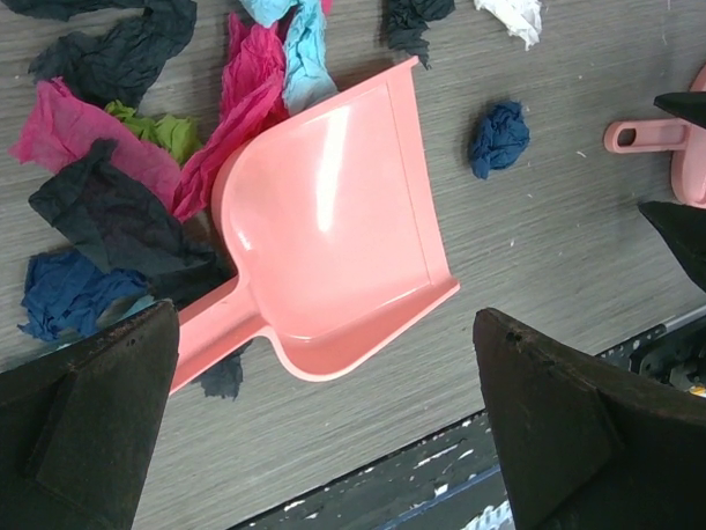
**Question:** Is the horizontal gap from the small green scrap near (171, 131) to the left edge bigger than half the image width?
A. no B. yes
**Answer:** A.

**Question:** Which side of the white scrap near (514, 2), right or left in the image, would need padding to protect it from a sideways knock against the pink plastic dustpan near (324, 208)?
A. right B. left
**Answer:** B.

**Question:** Suppose a calibration error shifted a marker from the pink plastic dustpan near (324, 208) to the small green scrap near (171, 131). In which direction is the shift, right or left?
A. left B. right
**Answer:** A.

**Question:** With 12 o'clock as straight ahead, which is closer to the direction of the white scrap near (514, 2) for a viewer in front of the camera looking back at it: 3 o'clock or 9 o'clock?
A. 9 o'clock B. 3 o'clock
**Answer:** A.

